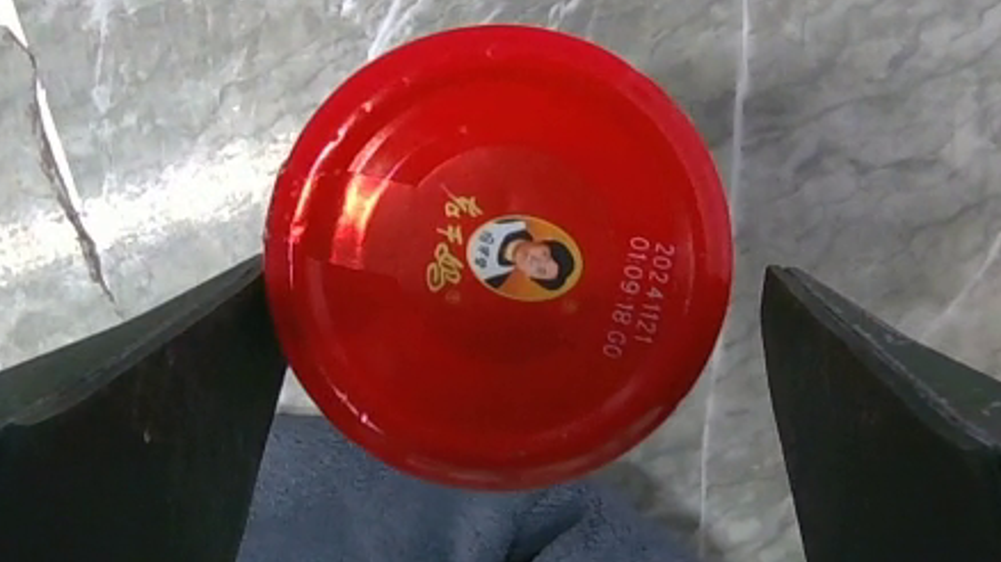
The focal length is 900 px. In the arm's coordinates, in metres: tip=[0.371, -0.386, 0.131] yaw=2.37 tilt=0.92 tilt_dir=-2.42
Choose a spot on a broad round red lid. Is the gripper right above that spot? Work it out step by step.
Broad round red lid: at (503, 250)
Going straight down, the gripper lands at: (528, 280)
Error right in the picture: about -0.004 m
Error up in the picture: about 0.007 m
Picture right, in the arm's axes = (cos(yaw), sin(yaw)) = (cos(2.37), sin(2.37)) = (-0.717, 0.697)
Picture up, in the arm's axes = (-sin(yaw), cos(yaw)) = (-0.697, -0.717)
Move = error right * picture right + error up * picture up = -0.004 * (-0.717, 0.697) + 0.007 * (-0.697, -0.717) = (-0.002, -0.008) m
New position = tip + move = (0.371, -0.386) + (-0.002, -0.008) = (0.369, -0.394) m
Distance to move = sqrt((-0.002)^2 + (-0.008)^2) = 0.008 m
Lined up (within 0.02 m)? 0.008 < 0.02, so yes
